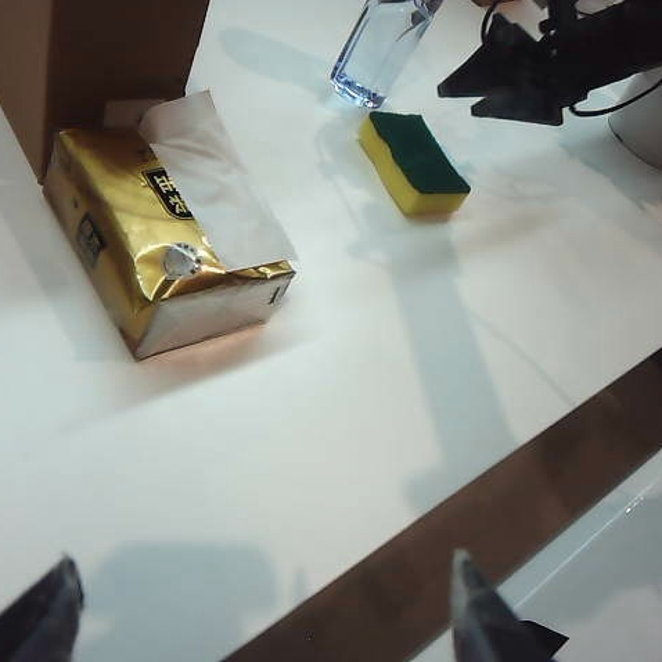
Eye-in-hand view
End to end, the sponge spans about 11.6 centimeters.
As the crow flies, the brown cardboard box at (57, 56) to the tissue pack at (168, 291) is 14.2 centimeters.
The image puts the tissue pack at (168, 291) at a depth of 34.2 centimeters.
